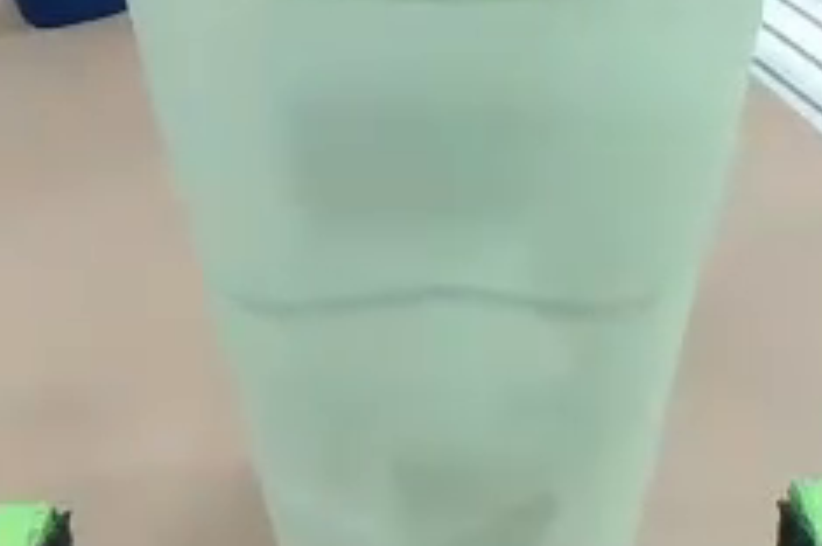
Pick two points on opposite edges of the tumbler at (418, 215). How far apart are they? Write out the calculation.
True size ≈ 7.1 cm
Opposite edges: (206, 272), (736, 131)
Apparent size = √((736 − 206)² + (272 − 131)²) = 548 px
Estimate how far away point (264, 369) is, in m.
0.172
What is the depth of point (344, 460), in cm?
17.5
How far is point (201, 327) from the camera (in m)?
0.314
